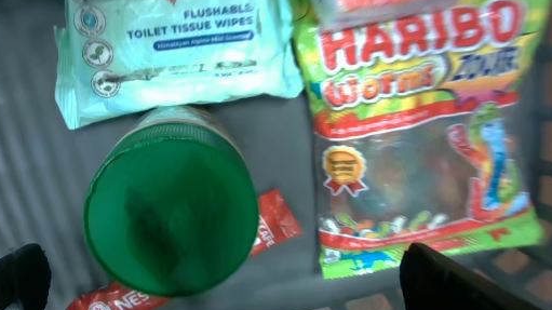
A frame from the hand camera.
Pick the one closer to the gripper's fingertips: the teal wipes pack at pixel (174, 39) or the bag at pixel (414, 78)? the teal wipes pack
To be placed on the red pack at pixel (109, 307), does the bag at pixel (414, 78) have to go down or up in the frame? down
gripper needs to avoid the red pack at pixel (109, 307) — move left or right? right
